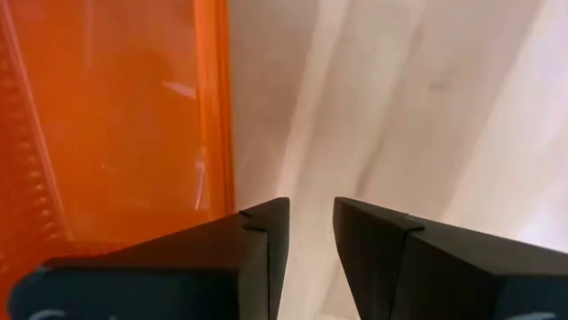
A string stretched from the surface at 2,125 to the surface at 120,229 would measure 75mm.
The camera is separated from the surface at 269,54 by 130mm.
The 3D distance between the surface at 286,194 and the surface at 374,16 comes to 92mm.
In terms of distance to the camera, between the surface at 120,229 and the surface at 2,125 the larger belongs to the surface at 120,229.
Comparing how far the surface at 52,115 and the surface at 374,16 are from the camera, the farther is the surface at 52,115.
Measured from the camera, the surface at 286,194 is 155mm away.
The picture puts the surface at 383,135 at a depth of 142mm.
